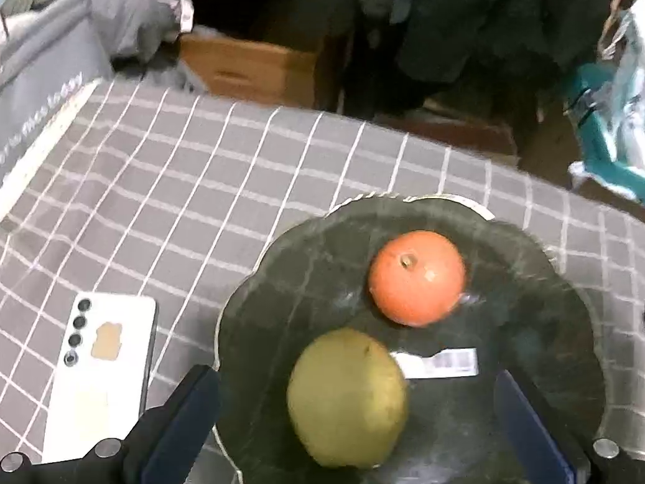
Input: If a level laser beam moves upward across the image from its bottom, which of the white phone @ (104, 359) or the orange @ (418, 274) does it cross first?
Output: The white phone
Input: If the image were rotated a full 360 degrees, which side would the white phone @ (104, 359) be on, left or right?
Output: Left
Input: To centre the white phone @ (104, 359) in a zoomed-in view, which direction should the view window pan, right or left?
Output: Left
